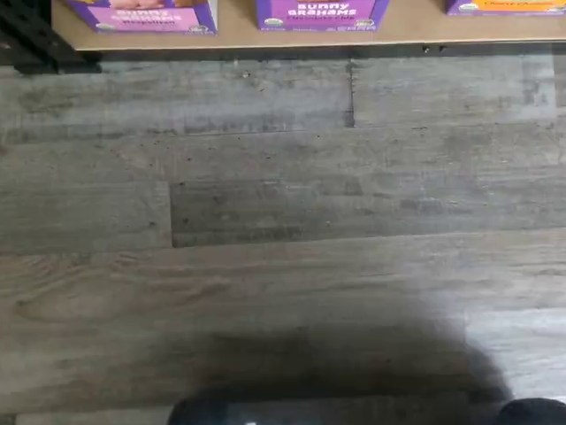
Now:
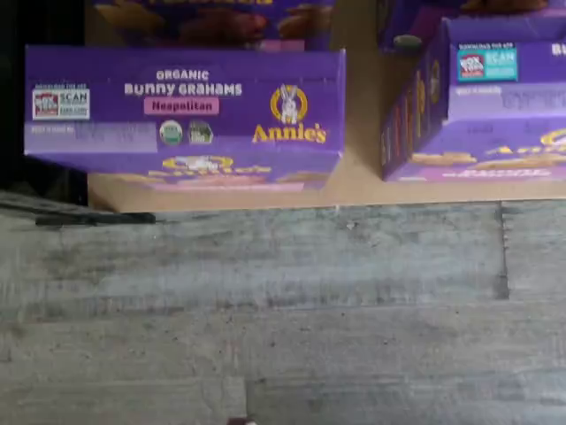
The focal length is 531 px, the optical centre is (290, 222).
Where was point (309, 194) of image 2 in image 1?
[209, 37]
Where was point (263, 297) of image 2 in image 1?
[182, 126]
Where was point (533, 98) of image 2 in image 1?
out of view
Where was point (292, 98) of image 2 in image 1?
out of view
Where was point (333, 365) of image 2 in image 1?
[232, 173]
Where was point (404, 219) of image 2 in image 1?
[283, 71]
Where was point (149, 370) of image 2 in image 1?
[98, 177]
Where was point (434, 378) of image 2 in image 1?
[302, 181]
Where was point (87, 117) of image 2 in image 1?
out of view
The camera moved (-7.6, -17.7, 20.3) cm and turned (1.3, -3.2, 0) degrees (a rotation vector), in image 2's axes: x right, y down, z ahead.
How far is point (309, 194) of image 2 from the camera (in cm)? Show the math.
Match in image 1: (209, 37)
Lens distortion: small
Corrected for the turn = (209, 37) rotated by (-1.3, 3.2, 0) degrees = (240, 52)
Parallax in y = 52 - 194 = -142 px
Pixels from centre = 52 - 222 = -170 px
Depth = (focal length * move down - pixels from centre * move ahead) / parallax = (531 * (-17.7) - (-170) * 20.3) / (-142) = (-9398.7 - (-3451)) / (-142) = -5947.7 / (-142) = 41.9 cm
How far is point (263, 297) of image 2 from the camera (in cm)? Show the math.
Match in image 1: (182, 126)
Lens distortion: small
Corrected for the turn = (182, 126) rotated by (-1.3, 3.2, 0) degrees = (213, 139)
Parallax in y = 139 - 297 = -158 px
Pixels from centre = 139 - 222 = -83 px
Depth = (focal length * move down - pixels from centre * move ahead) / parallax = (531 * (-17.7) - (-83) * 20.3) / (-158) = (-9398.7 - (-1684.9)) / (-158) = -7713.8 / (-158) = 48.8 cm
